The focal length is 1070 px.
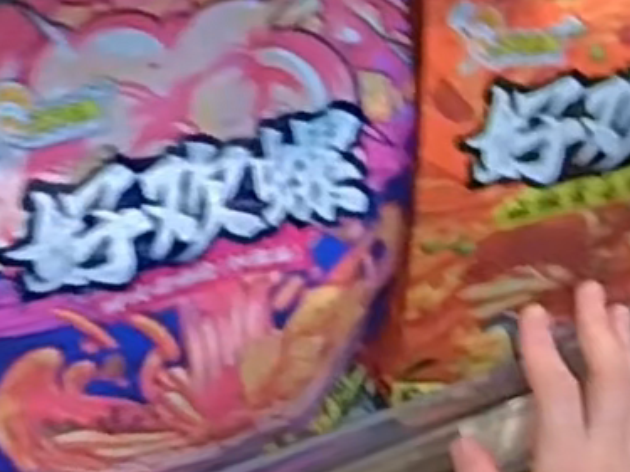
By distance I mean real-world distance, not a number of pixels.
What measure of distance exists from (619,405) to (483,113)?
0.163 m

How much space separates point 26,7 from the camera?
1.127ft

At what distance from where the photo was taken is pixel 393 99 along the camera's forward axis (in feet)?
1.315

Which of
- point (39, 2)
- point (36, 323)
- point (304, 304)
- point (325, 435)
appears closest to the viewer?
point (39, 2)

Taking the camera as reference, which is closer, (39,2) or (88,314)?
(39,2)

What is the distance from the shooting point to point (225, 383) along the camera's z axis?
0.441m

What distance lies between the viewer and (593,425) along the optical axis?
1.562 ft

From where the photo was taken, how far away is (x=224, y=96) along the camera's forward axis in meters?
0.386

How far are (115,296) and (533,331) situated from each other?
201mm

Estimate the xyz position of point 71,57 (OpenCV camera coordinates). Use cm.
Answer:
(-7.8, -5.8, 35.7)

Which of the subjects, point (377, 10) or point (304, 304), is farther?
point (304, 304)

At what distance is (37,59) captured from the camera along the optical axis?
0.352 meters

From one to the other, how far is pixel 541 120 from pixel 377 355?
0.160 metres

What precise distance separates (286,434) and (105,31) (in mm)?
220

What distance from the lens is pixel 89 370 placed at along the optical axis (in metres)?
0.409

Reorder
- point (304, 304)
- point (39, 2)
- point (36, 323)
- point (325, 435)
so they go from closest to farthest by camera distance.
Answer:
point (39, 2), point (36, 323), point (304, 304), point (325, 435)

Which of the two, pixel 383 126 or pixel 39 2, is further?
pixel 383 126

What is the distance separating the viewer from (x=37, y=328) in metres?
0.388

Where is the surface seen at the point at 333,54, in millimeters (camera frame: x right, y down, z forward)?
(7, -67, 394)

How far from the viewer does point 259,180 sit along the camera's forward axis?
15.92 inches

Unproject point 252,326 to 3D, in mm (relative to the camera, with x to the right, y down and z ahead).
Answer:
(-24, 36, 427)

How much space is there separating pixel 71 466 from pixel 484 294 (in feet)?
0.617

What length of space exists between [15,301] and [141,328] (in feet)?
0.161
